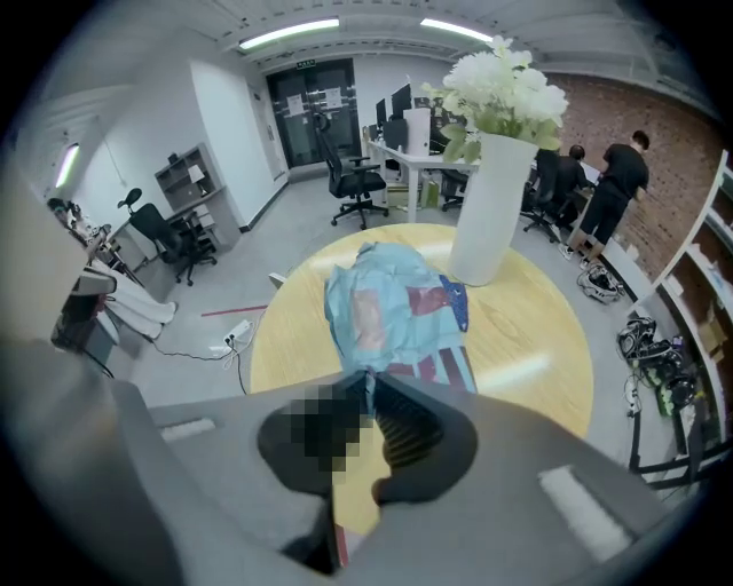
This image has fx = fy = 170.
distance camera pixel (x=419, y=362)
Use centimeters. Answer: About 11.1 cm from the camera.
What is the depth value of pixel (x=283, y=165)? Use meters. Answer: Estimated at 3.274 m.
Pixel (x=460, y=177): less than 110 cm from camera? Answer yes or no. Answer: no
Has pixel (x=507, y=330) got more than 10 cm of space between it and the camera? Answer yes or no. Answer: yes
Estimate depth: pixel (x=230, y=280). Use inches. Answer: The depth is 56.5 in.
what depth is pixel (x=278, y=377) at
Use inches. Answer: It's about 8.3 in away.
